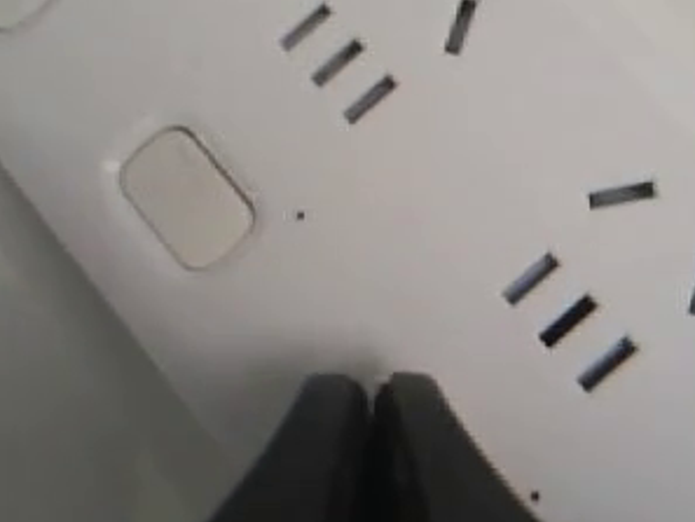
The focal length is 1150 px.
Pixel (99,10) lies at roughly 15 cm from the camera.
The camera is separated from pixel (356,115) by 14 cm.
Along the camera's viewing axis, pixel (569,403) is 13 cm out.
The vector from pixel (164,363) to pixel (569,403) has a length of 5 cm.
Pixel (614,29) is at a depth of 14 cm.
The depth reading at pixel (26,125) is 15 cm.
